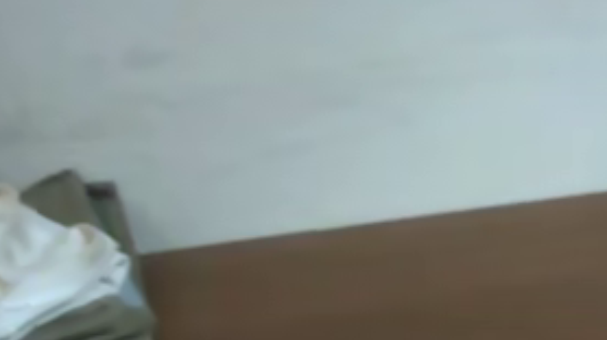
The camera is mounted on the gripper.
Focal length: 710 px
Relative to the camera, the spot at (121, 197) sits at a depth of 62 centimetres.
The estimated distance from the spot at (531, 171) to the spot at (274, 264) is 26 centimetres.
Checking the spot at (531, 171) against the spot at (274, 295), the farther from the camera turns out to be the spot at (531, 171).
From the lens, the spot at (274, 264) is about 60 centimetres away.
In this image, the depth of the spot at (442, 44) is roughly 61 centimetres.
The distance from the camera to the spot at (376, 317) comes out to 50 centimetres.
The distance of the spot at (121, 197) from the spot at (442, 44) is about 30 centimetres.
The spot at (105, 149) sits 60 centimetres from the camera.
